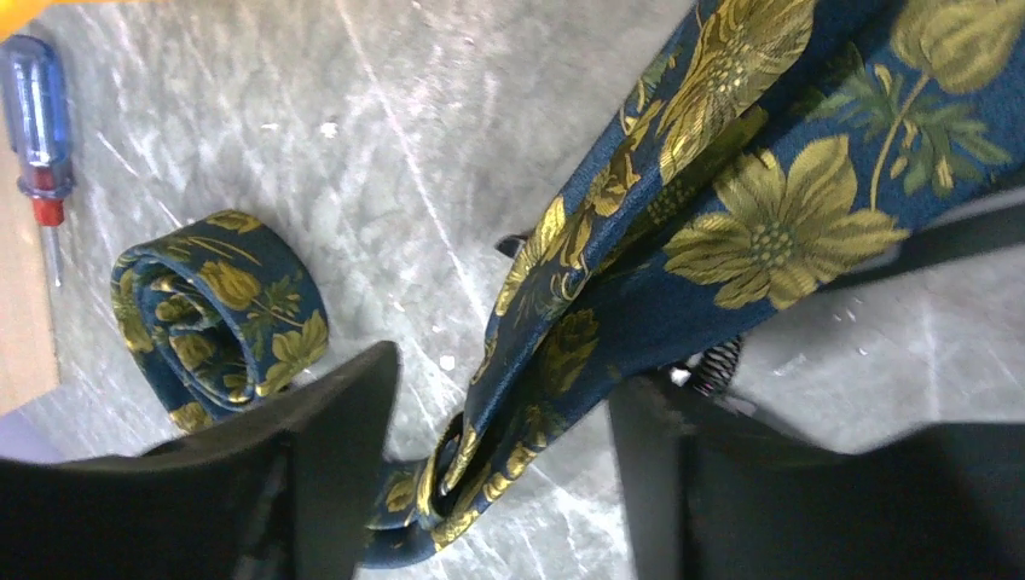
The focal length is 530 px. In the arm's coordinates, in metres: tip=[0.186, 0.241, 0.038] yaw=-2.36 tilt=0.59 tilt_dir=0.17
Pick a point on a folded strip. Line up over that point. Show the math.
Folded strip: pixel (725, 181)
Where the gripper would land: (546, 305)
Gap right in the image: about 0.049 m
Gap up in the image: about 0.058 m
Image right, in the arm's axes = (cos(yaw), sin(yaw)) = (cos(-2.36), sin(-2.36)) = (-0.710, -0.704)
Image up, in the arm's axes = (-sin(yaw), cos(yaw)) = (0.704, -0.710)
Move = gap right * image right + gap up * image up = 0.049 * (-0.710, -0.704) + 0.058 * (0.704, -0.710) = (0.006, -0.076) m
Target = tip + move = (0.186, 0.241) + (0.006, -0.076) = (0.192, 0.165) m
Length of the move = sqrt(0.006^2 + (-0.076)^2) = 0.076 m
Lined up before the move (within 0.02 m)? 0.076 >= 0.02, so no
